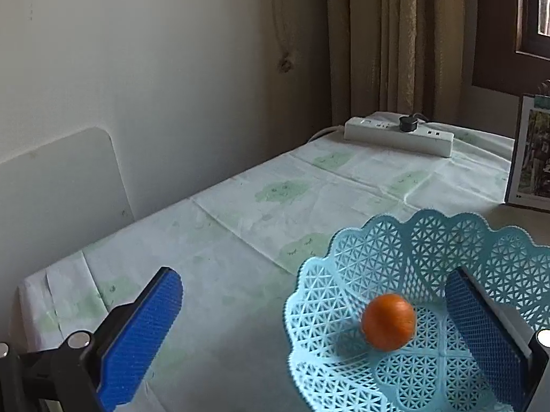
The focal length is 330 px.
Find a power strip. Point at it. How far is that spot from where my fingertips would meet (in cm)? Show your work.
Where the fingertips would meet: pixel (310, 264), depth ≈ 13.1 cm
Power strip: pixel (384, 133), depth ≈ 53.2 cm
Ahead = object depth − fingertip depth = 53.2 − 13.1 = 40.1 cm
Right of the fingertips ≈ 12.1 cm
Down from the fingertips ≈ -10.9 cm
Distance = √(ahead² + right² + down²) = √(40.1² + 12.1² + (-10.9)²) = 43.3 cm
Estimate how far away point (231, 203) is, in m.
0.389
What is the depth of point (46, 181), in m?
0.464
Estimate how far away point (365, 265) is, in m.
0.249
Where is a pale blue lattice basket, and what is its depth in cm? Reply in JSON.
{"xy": [419, 408], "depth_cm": 16.2}
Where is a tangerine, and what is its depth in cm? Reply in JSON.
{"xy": [389, 317], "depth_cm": 19.9}
